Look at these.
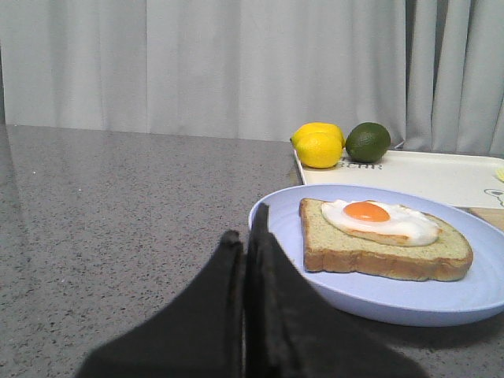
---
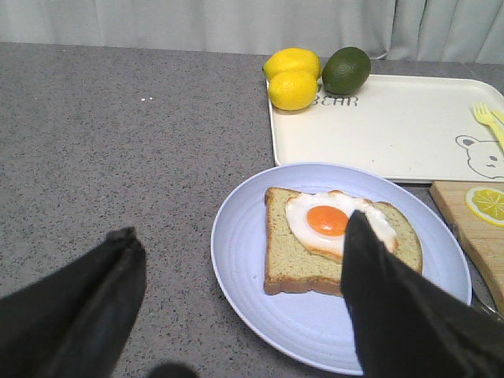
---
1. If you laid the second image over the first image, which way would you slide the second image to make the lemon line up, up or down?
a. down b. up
a. down
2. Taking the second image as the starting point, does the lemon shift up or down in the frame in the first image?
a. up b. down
b. down
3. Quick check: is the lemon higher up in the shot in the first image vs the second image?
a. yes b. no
b. no
